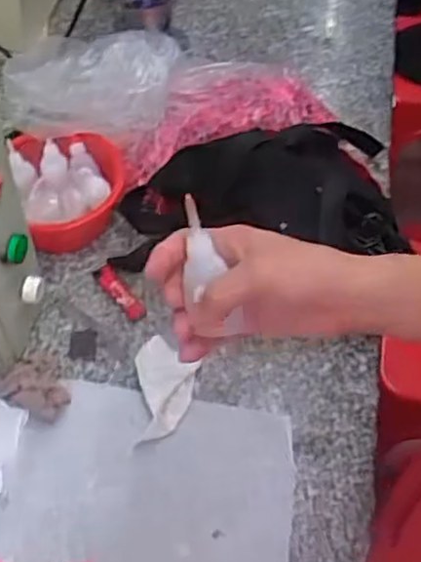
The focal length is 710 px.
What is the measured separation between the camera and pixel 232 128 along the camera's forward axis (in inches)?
32.70

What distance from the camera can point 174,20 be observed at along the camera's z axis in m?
1.03

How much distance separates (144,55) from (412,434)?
0.69 meters

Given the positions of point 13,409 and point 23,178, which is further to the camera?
point 23,178

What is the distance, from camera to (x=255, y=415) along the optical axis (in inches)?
27.22

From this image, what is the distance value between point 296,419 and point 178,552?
16.4 centimetres

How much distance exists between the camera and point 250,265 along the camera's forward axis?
398mm

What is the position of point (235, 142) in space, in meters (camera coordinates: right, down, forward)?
(0.028, -0.153, 0.777)

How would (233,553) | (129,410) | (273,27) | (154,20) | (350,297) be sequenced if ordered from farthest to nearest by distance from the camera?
(273,27), (154,20), (129,410), (233,553), (350,297)

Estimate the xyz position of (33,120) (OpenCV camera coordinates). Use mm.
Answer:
(-193, -175, 755)

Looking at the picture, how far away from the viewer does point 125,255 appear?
2.609 feet

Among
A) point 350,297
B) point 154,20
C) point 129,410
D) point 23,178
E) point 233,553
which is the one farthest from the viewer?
point 154,20

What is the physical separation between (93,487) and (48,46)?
1.630ft

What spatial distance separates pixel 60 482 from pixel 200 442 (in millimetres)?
130

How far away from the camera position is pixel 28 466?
2.129ft

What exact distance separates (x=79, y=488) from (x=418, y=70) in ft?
3.99

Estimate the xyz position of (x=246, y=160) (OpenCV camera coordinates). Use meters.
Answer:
(0.038, -0.128, 0.748)

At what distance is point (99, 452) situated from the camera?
0.66m

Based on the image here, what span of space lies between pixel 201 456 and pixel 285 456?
0.08 meters

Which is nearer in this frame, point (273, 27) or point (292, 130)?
point (292, 130)

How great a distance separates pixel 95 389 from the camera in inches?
27.17

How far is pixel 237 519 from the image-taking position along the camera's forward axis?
632 mm

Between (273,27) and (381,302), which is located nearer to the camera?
(381,302)
